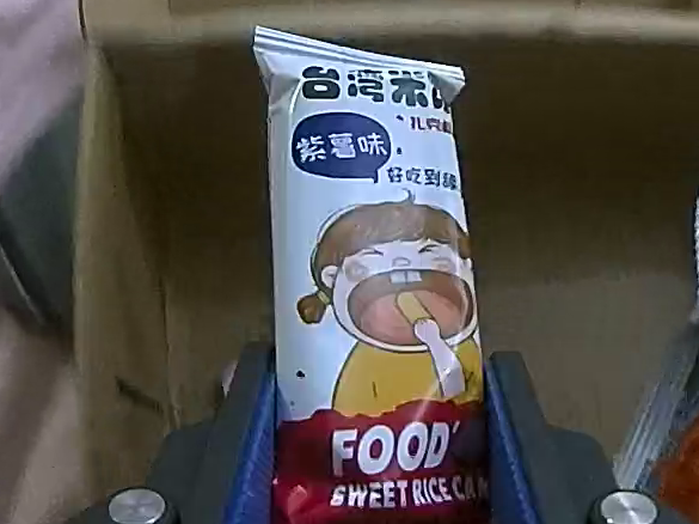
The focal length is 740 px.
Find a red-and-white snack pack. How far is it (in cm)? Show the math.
Location: (376, 324)
Edges: (275, 298), (473, 292)
Size in the image = √((473 - 275)² + (298 - 292)²) = 198 px
True size ≈ 3.2 cm
Depth = focal length × true size / size in the image = 740 × 3.2 / 198 = 12.0 cm
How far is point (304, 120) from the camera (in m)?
0.129
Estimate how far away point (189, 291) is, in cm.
25.4
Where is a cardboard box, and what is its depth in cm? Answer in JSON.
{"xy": [609, 60], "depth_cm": 20.7}
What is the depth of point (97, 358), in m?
0.152
